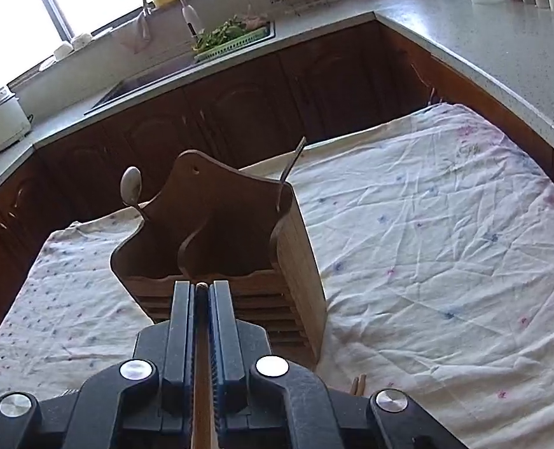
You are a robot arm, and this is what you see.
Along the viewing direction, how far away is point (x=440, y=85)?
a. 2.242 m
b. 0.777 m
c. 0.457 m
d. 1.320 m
b
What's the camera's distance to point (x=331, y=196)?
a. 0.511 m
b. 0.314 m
a
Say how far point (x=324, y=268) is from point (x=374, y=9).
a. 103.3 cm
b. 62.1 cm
a
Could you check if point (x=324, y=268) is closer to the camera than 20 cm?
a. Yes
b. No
b
